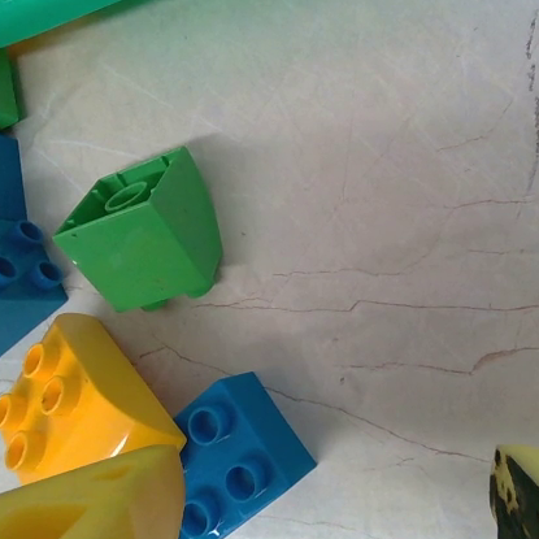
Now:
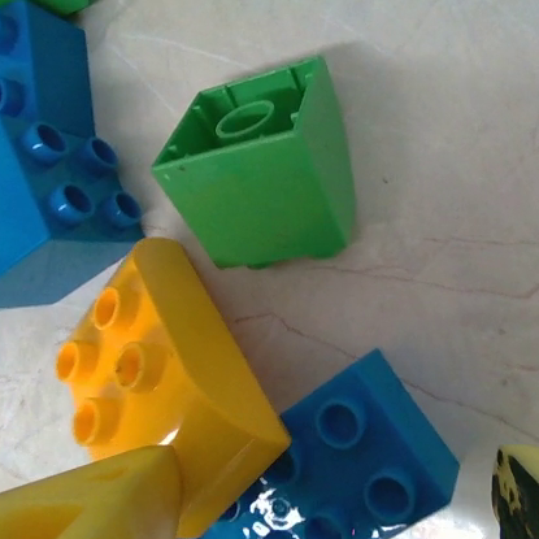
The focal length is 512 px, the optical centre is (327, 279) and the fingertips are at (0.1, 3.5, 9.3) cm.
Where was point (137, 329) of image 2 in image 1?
[58, 369]
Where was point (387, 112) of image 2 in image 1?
[241, 183]
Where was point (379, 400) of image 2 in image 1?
[237, 406]
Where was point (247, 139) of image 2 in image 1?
[120, 210]
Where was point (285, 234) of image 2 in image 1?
[160, 279]
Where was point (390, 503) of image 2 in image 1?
[244, 487]
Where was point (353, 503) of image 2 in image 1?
[219, 490]
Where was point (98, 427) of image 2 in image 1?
[26, 452]
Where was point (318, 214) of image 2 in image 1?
[183, 262]
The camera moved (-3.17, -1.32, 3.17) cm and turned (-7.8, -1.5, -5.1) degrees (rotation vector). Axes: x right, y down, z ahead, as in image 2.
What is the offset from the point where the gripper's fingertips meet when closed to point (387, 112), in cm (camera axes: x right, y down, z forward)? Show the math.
In image 1: (241, 183)
Lens distortion: small
With the camera's turn undone = (241, 183) rotated by (7.8, 1.5, 5.1) degrees = (264, 102)
Shift in x = 264 - 387 = -123 px
Pixels from centre = 264 - 327 = -63 px
Depth = (focal length × move right - pixels from centre × move ahead) / shift = (512 × (-3.17) - (-63) × 3.17) / (-123) = (-1623.04 - (-199.71)) / (-123) = -1423.33 / (-123) = 11.6 cm
Right of the camera = (x - centre x) × depth / focal length = (387 - 327) × 11.6 / 512 = 1.4 cm
Down from the camera = (y - centre y) × depth / focal length = (112 - 279) × 11.6 / 512 = -3.8 cm
Offset = (right, down, depth) - fingertips = (1.4, -3.8, 11.6) - (0.1, 3.5, 9.3) = (1.3, -7.3, 2.3) cm
Between the fingers? no
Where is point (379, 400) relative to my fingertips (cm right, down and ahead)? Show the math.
In image 1: (237, 406)
Lens distortion: small
With the camera's turn undone = (237, 406) rotated by (7.8, 1.5, 5.1) degrees = (245, 326)
Shift in x = 245 - 379 = -134 px
Pixels from centre = 245 - 327 = -82 px
Depth = (focal length × move right - pixels from centre × move ahead) / shift = (512 × (-3.17) - (-82) × 3.17) / (-134) = (-1623.04 - (-259.94)) / (-134) = -1363.1 / (-134) = 10.2 cm
Right of the camera = (x - centre x) × depth / focal length = (379 - 327) × 10.2 / 512 = 1.0 cm
Down from the camera = (y - centre y) × depth / focal length = (400 - 279) × 10.2 / 512 = 2.4 cm
Offset = (right, down, depth) - fingertips = (1.0, 2.4, 10.2) - (0.1, 3.5, 9.3) = (0.9, -1.1, 0.9) cm
Between the fingers? maybe
